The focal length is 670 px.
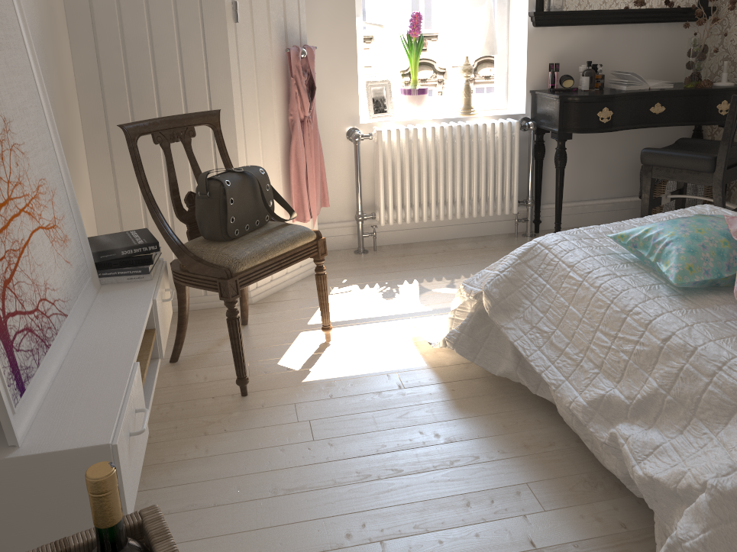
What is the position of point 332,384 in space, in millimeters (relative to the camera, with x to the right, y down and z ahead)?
(-123, 371, 2368)

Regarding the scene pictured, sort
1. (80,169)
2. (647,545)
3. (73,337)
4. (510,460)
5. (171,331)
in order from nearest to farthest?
(647,545) < (73,337) < (510,460) < (80,169) < (171,331)

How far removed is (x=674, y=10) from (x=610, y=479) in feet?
9.50

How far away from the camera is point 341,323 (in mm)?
2839

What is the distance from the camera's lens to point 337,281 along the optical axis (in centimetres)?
330

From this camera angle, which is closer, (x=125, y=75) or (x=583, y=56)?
(x=125, y=75)

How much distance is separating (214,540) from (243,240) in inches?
39.6

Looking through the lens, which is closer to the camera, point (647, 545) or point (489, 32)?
point (647, 545)

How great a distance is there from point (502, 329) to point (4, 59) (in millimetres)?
1554

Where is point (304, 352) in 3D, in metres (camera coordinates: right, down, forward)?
(-0.24, 0.29, 2.60)

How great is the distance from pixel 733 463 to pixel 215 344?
1928mm

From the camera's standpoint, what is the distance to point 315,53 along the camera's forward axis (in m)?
3.14

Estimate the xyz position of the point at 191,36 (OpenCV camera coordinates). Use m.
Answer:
(-0.72, -0.97, 2.65)

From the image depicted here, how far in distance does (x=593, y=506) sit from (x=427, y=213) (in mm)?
2109

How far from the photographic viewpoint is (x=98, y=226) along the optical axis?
284 cm

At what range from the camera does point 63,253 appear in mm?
1786

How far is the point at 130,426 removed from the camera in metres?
1.46

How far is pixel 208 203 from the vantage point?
2.27 m

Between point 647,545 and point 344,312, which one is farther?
point 344,312

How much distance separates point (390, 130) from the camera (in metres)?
3.44

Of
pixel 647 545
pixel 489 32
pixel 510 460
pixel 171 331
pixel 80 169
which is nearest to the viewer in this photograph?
pixel 647 545

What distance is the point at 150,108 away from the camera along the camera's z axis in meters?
2.72

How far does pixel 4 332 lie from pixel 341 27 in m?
2.53
